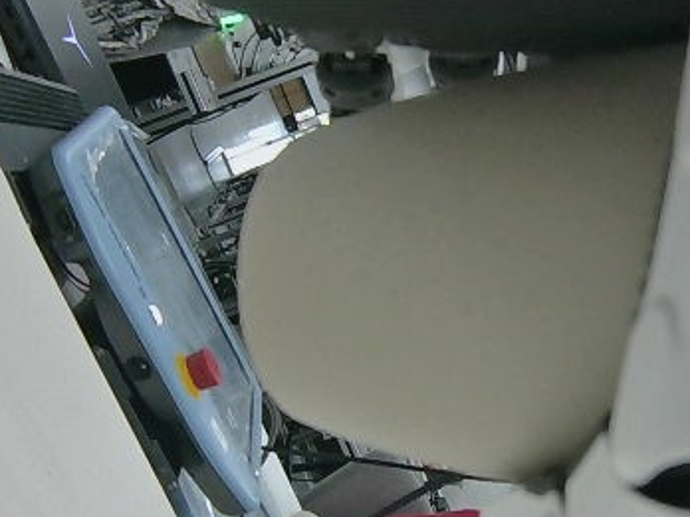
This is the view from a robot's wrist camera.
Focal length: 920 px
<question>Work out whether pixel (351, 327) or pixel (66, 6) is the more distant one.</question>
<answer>Pixel (66, 6).</answer>
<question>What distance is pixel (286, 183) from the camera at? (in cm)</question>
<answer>Roughly 12.6 centimeters.</answer>
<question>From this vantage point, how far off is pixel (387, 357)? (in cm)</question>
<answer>Roughly 11.4 centimeters.</answer>
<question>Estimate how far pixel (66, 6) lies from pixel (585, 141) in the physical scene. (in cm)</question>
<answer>Roughly 104.6 centimeters.</answer>
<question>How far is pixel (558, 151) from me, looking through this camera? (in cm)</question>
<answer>Roughly 10.3 centimeters.</answer>
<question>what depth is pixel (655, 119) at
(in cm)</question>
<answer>Roughly 9.8 centimeters.</answer>
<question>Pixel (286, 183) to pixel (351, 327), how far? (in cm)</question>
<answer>Roughly 2.3 centimeters.</answer>
